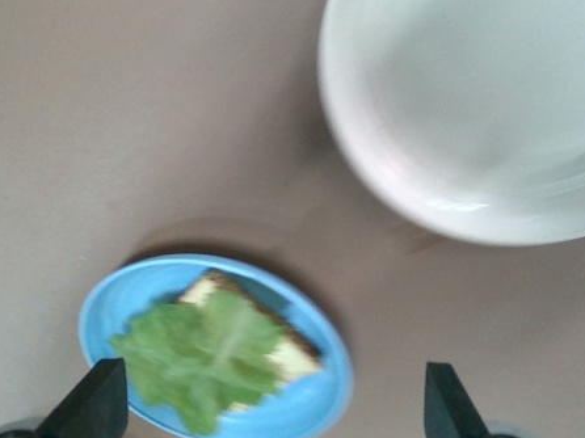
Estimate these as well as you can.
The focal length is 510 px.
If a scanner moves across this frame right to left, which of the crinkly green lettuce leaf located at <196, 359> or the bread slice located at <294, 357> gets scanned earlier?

the bread slice

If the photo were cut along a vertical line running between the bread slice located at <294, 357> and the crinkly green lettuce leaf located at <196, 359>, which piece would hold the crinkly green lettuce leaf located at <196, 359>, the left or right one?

left

